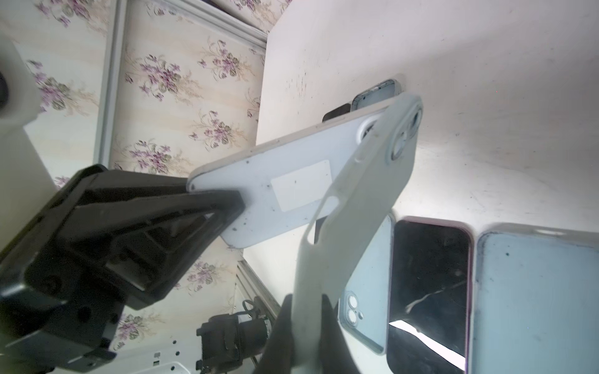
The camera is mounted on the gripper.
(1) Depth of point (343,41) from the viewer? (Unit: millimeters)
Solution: 354 mm
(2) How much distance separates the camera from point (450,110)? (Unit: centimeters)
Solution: 20.1 cm
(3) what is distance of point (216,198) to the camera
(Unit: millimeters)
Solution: 126 mm
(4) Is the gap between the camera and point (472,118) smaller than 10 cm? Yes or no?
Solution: no
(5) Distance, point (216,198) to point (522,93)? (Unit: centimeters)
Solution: 23.3 cm
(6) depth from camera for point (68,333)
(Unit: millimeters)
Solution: 101 mm
